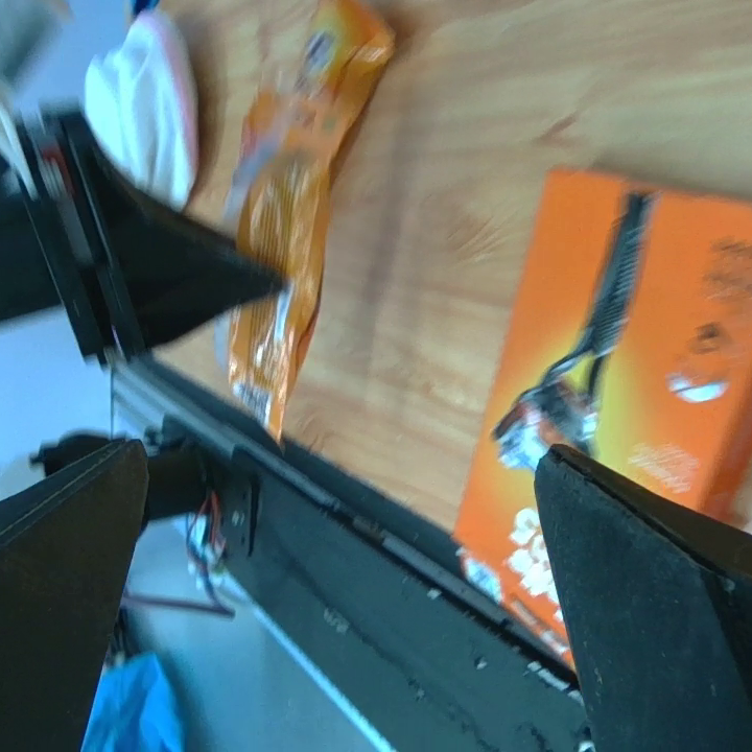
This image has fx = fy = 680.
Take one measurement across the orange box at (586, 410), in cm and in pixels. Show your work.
Physical size ~ 10.3 cm
Opposite edges: (493, 386), (751, 454)
Size in pixels = sqrt((751 - 493)**2 + (454 - 386)**2) = 267 px
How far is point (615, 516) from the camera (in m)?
0.102
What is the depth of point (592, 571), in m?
0.112
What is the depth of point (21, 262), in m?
0.270
